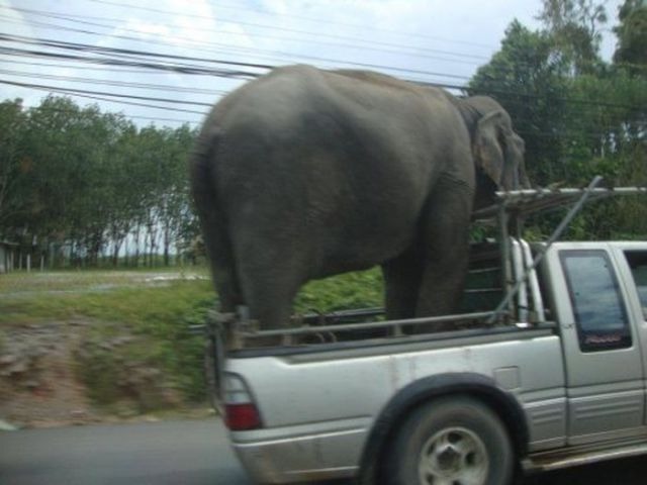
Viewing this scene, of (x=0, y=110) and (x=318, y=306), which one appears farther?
(x=0, y=110)

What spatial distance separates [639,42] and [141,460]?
103 feet

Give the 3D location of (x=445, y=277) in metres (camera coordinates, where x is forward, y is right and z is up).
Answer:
(6.44, 0.90, -0.26)

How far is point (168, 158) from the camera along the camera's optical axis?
62812 mm

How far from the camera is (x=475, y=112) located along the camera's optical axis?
7398mm

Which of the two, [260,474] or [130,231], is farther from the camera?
[130,231]

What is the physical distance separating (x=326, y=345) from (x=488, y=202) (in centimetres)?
306

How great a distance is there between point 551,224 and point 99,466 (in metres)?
11.9

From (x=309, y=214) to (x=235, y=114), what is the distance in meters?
0.85

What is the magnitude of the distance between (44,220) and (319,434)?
5884 cm

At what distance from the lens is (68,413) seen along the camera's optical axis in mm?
8969

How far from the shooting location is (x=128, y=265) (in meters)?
71.9

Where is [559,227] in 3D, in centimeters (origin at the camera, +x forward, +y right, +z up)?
(530, 143, 9)

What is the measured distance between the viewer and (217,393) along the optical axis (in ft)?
17.9

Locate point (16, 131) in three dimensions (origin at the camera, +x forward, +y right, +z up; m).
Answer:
(53.81, -18.86, 6.80)

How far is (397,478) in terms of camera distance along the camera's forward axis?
15.2ft

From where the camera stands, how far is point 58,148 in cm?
5675

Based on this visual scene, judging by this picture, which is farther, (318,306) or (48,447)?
(318,306)

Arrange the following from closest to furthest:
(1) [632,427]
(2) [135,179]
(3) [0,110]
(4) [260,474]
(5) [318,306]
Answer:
(4) [260,474] < (1) [632,427] < (5) [318,306] < (3) [0,110] < (2) [135,179]

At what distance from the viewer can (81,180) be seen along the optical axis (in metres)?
59.7

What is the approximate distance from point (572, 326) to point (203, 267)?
12890 mm

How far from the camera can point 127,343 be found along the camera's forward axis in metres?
10.5

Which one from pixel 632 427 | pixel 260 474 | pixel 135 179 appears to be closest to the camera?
pixel 260 474
